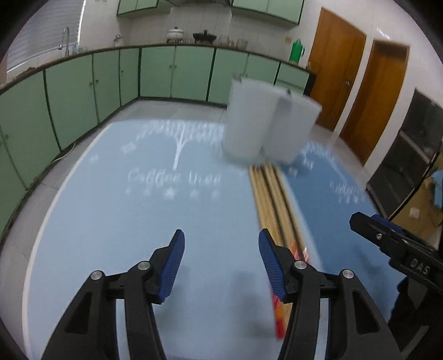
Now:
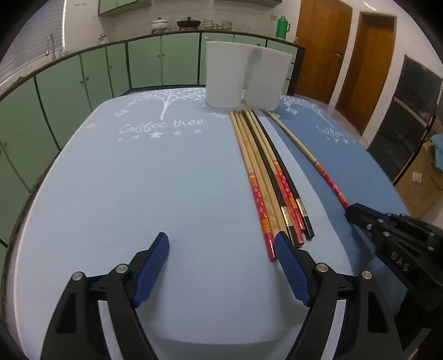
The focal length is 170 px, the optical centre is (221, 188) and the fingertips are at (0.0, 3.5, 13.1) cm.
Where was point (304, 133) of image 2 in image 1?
[320, 197]
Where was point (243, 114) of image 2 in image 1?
[263, 171]
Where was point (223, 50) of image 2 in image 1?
[250, 96]
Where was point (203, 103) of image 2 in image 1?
[220, 150]
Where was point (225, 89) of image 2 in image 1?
[246, 140]
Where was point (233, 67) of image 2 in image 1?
[259, 117]
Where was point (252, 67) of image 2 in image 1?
[277, 118]
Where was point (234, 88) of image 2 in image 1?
[255, 140]
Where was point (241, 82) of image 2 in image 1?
[263, 133]
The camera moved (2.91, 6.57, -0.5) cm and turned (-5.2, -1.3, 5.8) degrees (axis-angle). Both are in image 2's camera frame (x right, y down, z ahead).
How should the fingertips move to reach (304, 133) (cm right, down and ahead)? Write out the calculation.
Match in image 1: (320, 197)
Lens distortion: too large to triangulate
Depth ≈ 25.1 cm
Right of the camera ≈ 14.1 cm
Down from the camera ≈ -9.2 cm
Offset = (right, down, depth) - fingertips = (14.1, -9.2, 25.1) - (0.0, 3.5, 13.1) = (14.1, -12.7, 12.0) cm
Between the fingers? no
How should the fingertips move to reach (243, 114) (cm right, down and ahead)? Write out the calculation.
Match in image 1: (263, 171)
Lens distortion: too large to triangulate
Depth ≈ 26.0 cm
Right of the camera ≈ 3.7 cm
Down from the camera ≈ -12.2 cm
Offset = (right, down, depth) - fingertips = (3.7, -12.2, 26.0) - (0.0, 3.5, 13.1) = (3.7, -15.7, 12.9) cm
Between the fingers? no
